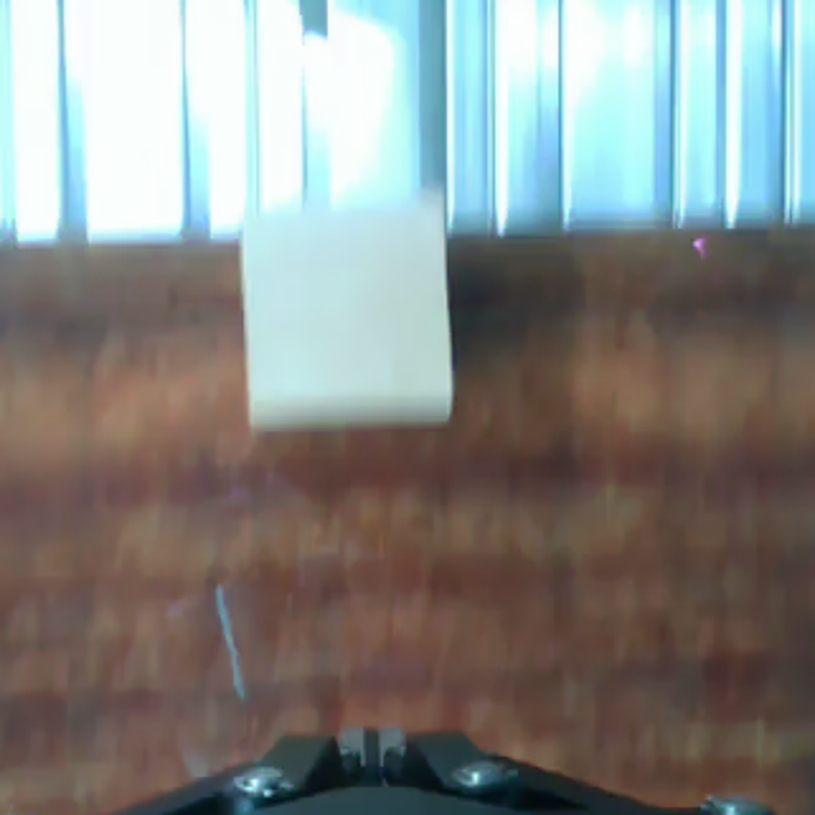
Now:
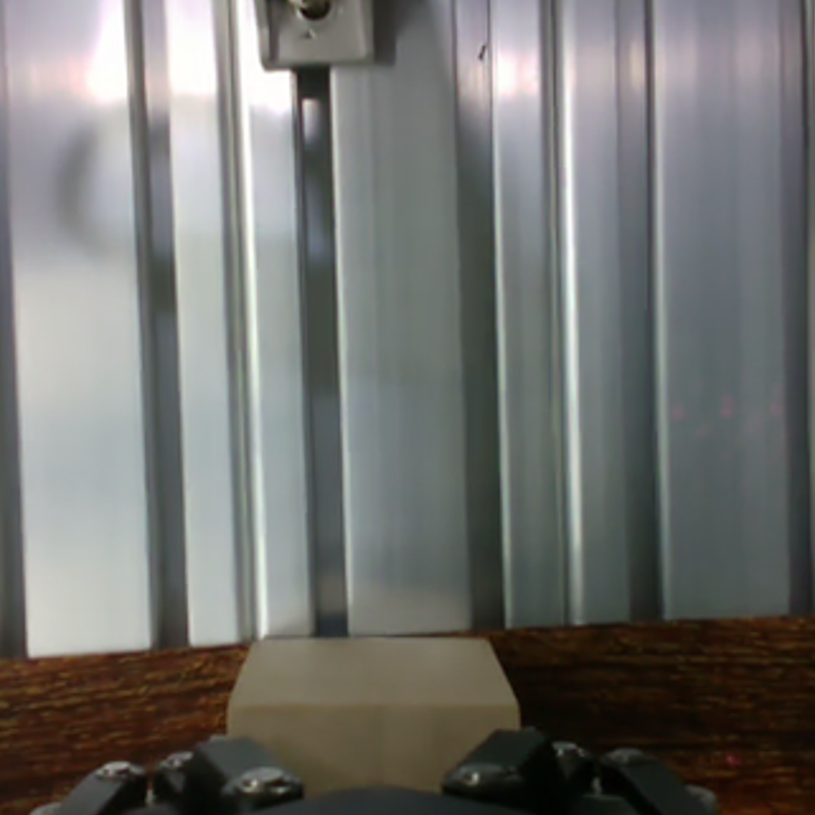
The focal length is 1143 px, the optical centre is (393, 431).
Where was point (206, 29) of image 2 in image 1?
out of view
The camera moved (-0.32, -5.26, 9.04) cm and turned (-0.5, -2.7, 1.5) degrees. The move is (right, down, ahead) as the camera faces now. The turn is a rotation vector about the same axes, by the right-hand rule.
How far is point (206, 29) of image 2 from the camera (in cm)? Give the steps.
In image 1: out of view, so can't triangulate
Estimated depth ≈ 28.3 cm
